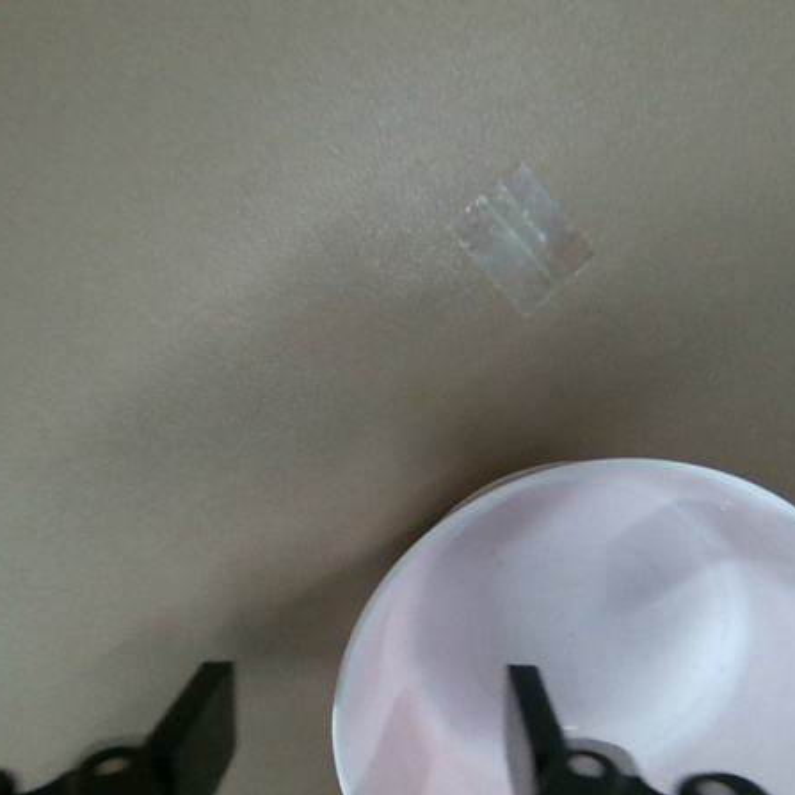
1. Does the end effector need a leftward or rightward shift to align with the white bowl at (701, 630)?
right
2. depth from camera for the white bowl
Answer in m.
0.187 meters
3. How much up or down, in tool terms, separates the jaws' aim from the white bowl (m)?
0.007 meters up
